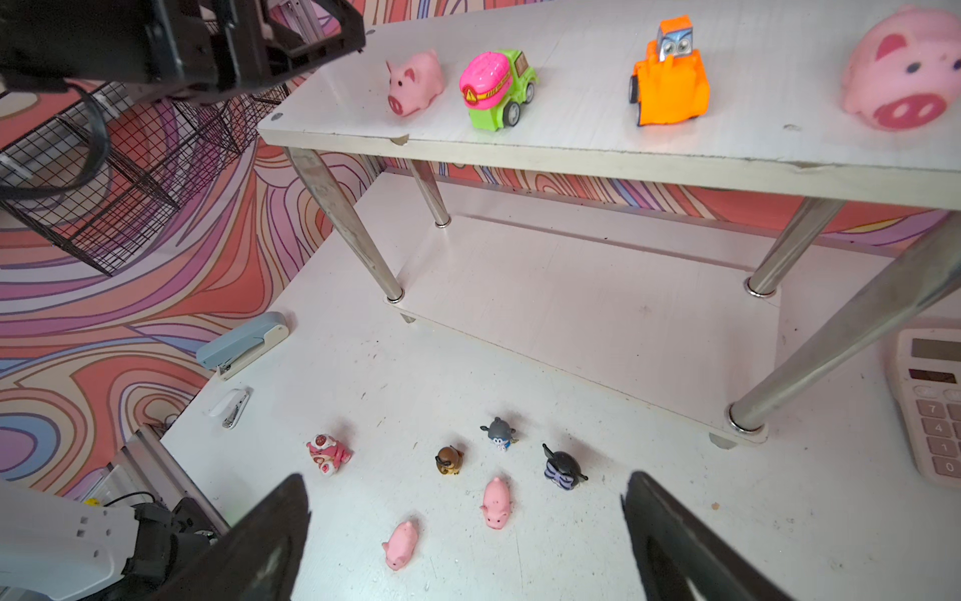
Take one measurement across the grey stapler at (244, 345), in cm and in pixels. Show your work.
Physical span ≈ 6.6 cm
Opposite edges: (235, 328), (252, 361)
Apparent span = √((252 - 235)² + (361 - 328)²) = 37 px
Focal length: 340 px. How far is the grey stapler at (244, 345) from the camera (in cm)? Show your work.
Distance = focal length × physical span / apparent span = 340 × 6.6 / 37 = 60.6 cm
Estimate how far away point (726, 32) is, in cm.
21.5
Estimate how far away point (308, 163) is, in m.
0.360
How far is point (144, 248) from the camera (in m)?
0.570
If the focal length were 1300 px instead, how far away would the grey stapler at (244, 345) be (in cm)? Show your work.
Distance = focal length × physical span / apparent span = 1300 × 6.6 / 37 = 231.9 cm
